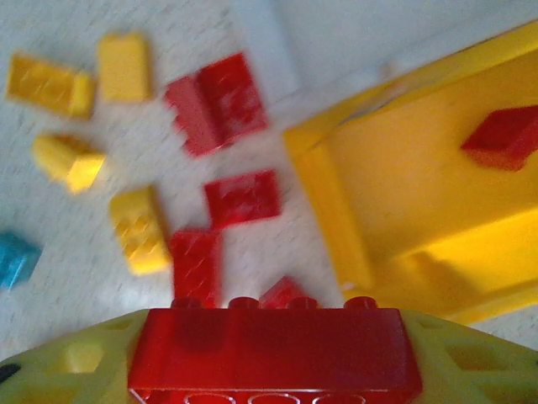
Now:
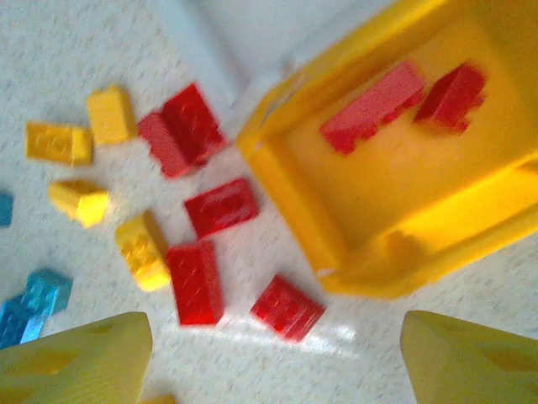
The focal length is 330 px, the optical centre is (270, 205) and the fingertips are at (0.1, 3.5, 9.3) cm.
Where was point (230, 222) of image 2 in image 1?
[249, 215]
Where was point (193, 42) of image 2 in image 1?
[257, 8]
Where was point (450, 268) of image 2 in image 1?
[500, 309]
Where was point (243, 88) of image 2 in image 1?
[306, 77]
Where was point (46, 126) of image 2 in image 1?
[40, 64]
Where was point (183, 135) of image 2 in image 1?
[216, 110]
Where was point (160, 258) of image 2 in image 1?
[162, 242]
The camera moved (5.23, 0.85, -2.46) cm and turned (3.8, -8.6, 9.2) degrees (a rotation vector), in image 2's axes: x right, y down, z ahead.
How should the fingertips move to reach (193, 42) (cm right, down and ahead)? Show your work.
Match in image 1: (257, 8)
Lens distortion: small
With the camera's turn undone = (257, 8) rotated by (-3.8, 8.6, -9.2) degrees = (277, 37)
Parallax in x = 277 - 193 = 84 px
Pixels from centre = 277 - 270 = 7 px
Depth = (focal length × move right - pixels from centre × move ahead) / parallax = (330 × 5.23 - 7 × (-2.46)) / 84 = (1725.9 - (-17.22)) / 84 = 1743.12 / 84 = 20.8 cm
Right of the camera = (x - centre x) × depth / focal length = (193 - 270) × 20.8 / 330 = -4.9 cm
Down from the camera = (y - centre y) × depth / focal length = (42 - 205) × 20.8 / 330 = -10.3 cm
From the fingertips = (right, down, depth) - fingertips = (-4.9, -10.3, 20.8) - (0.1, 3.5, 9.3) = (-5.0, -13.8, 11.5) cm
Between the fingers? no
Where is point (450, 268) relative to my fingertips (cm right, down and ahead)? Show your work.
Match in image 1: (500, 309)
Lens distortion: small
With the camera's turn undone = (500, 309) rotated by (-3.8, 8.6, -9.2) degrees = (608, 301)
Parallax in x = 608 - 450 = 158 px
Pixels from centre = 608 - 270 = 338 px
Depth = (focal length × move right - pixels from centre × move ahead) / parallax = (330 × 5.23 - 338 × (-2.46)) / 158 = (1725.9 - (-831.48)) / 158 = 2557.38 / 158 = 16.2 cm
Right of the camera = (x - centre x) × depth / focal length = (450 - 270) × 16.2 / 330 = 8.8 cm
Down from the camera = (y - centre y) × depth / focal length = (268 - 205) × 16.2 / 330 = 3.1 cm
From the fingertips = (right, down, depth) - fingertips = (8.8, 3.1, 16.2) - (0.1, 3.5, 9.3) = (8.7, -0.4, 6.9) cm
Between the fingers? no
